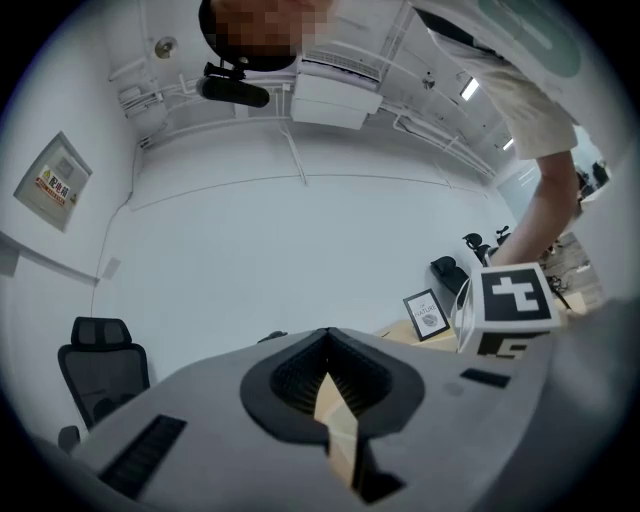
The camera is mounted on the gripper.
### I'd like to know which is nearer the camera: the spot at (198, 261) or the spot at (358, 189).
the spot at (198, 261)

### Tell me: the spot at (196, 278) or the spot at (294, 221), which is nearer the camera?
the spot at (196, 278)

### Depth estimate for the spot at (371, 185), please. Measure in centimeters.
134 centimeters

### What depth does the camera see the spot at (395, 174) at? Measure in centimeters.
152 centimeters

